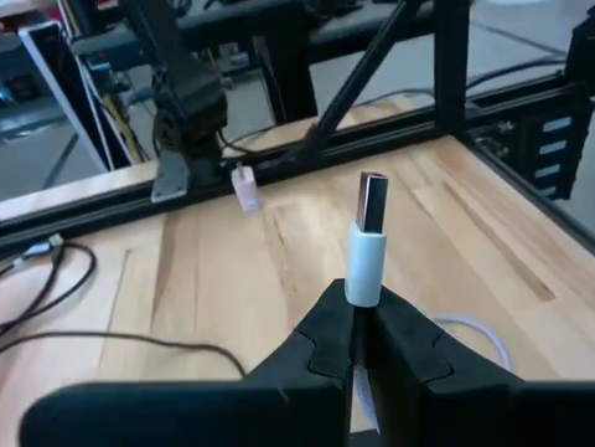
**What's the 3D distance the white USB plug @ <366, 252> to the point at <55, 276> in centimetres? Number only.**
54.1

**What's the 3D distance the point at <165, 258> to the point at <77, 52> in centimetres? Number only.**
52.0

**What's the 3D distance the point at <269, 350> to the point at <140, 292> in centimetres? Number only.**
18.6

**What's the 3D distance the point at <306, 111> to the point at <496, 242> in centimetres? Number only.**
62.3

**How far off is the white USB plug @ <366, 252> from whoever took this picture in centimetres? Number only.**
8.9

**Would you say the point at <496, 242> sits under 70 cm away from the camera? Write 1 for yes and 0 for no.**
1

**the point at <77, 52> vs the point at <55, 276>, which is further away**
point at <77, 52>

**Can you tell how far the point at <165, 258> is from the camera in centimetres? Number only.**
50.5

